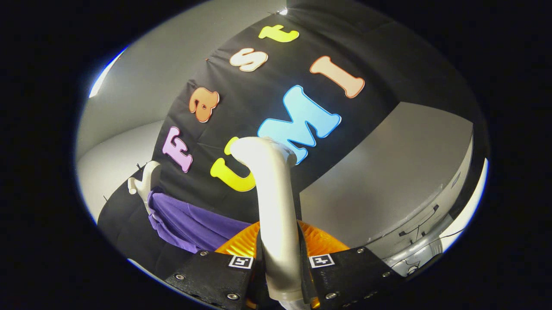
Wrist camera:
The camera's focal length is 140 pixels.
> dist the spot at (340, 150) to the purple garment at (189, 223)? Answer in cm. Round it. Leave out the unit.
71
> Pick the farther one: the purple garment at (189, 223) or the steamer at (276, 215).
purple garment
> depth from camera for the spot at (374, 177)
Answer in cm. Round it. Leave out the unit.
28
